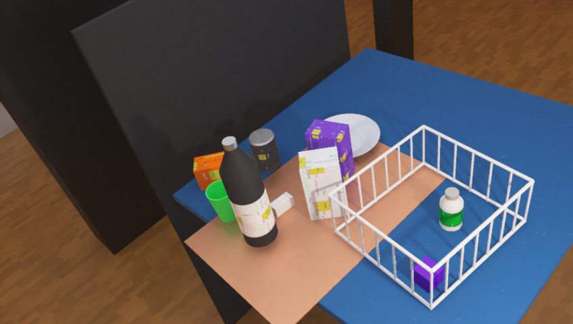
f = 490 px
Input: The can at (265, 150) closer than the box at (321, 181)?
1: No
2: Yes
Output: 1
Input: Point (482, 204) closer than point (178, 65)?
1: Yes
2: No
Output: 1
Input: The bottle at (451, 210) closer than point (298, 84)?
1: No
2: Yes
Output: 2
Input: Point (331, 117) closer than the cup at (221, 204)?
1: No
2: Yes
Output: 1
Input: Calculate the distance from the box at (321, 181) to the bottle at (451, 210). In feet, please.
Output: 1 ft
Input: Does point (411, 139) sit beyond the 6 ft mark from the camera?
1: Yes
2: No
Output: 2
